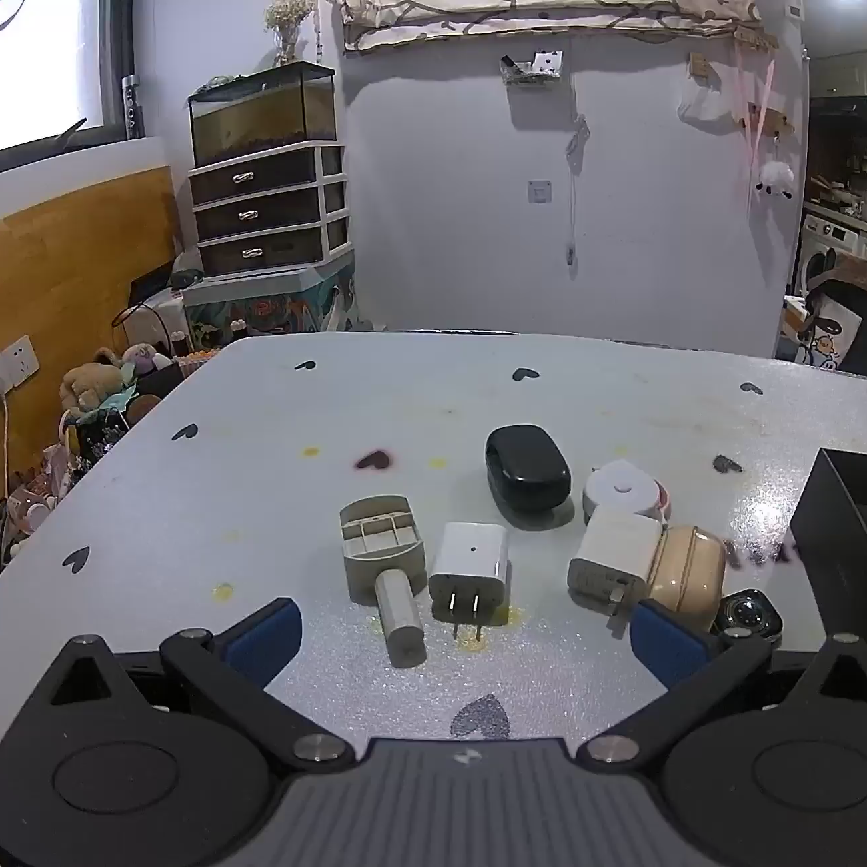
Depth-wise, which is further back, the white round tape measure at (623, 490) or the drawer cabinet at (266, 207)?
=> The drawer cabinet.
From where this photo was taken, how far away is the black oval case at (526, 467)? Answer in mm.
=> Approx. 327 millimetres.
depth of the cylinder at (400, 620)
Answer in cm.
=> Approx. 24.6 centimetres.
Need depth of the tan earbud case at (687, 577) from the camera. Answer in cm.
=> Approx. 23.2 centimetres.
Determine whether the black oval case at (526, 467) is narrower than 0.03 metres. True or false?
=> False.
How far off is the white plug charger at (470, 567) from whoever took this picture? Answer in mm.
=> Approx. 265 millimetres.
